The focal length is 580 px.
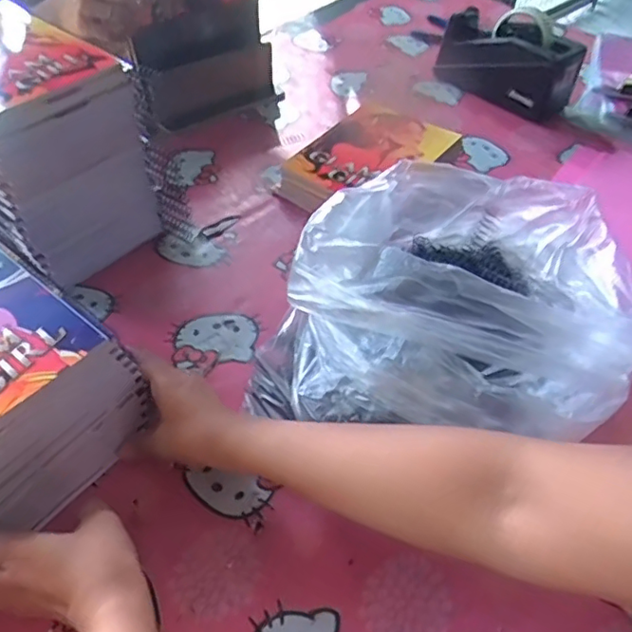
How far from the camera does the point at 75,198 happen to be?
0.579 meters

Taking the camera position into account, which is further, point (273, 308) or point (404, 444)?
point (273, 308)

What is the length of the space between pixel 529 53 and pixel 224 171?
18.35 inches

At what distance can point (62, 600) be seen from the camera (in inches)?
13.73

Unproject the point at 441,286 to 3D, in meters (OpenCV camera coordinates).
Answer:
(0.084, -0.020, 0.392)

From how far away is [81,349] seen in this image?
1.354 feet

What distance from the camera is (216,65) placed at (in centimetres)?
84.3

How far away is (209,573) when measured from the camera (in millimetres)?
427

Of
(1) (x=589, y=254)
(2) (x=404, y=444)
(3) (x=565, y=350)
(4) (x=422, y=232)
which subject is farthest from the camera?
(4) (x=422, y=232)

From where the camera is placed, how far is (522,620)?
0.405 m

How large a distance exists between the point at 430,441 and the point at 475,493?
0.041m

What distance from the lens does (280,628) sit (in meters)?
0.403

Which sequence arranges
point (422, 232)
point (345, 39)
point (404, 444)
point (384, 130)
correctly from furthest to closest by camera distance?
point (345, 39) > point (384, 130) > point (422, 232) > point (404, 444)

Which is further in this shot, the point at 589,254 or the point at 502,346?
the point at 589,254

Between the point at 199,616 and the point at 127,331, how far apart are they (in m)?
0.284

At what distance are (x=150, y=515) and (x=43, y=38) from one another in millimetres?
459

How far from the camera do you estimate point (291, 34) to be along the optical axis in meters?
1.074

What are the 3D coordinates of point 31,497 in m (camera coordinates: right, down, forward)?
(-0.211, 0.135, 0.424)

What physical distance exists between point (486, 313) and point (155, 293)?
0.372 meters

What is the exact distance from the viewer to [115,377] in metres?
0.452

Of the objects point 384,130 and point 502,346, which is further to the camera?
point 384,130

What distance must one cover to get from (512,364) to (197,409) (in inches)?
9.04

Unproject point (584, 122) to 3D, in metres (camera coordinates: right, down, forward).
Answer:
(0.397, -0.286, 0.882)
